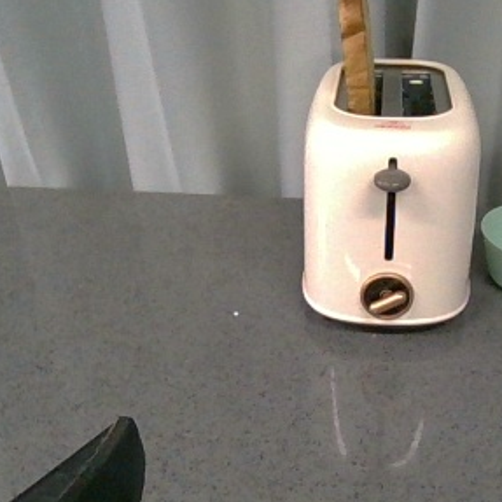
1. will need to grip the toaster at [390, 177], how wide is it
12.2 cm
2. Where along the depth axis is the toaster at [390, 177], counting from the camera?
45.9 cm
